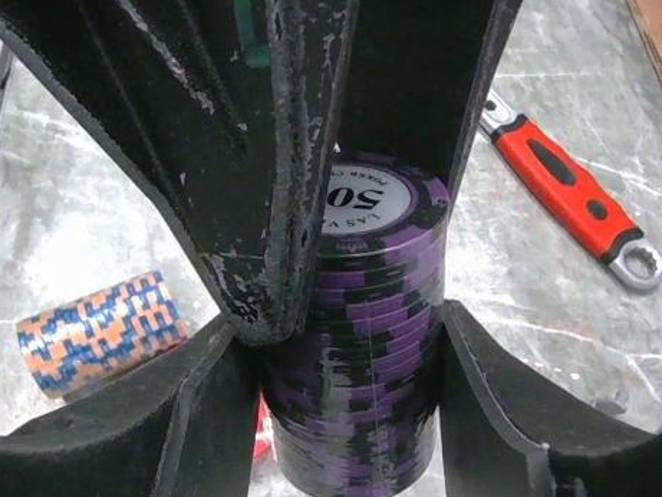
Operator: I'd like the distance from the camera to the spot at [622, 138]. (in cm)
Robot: Roughly 41.1cm.
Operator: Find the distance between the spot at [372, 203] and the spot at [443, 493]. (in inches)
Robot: Roughly 9.3in.
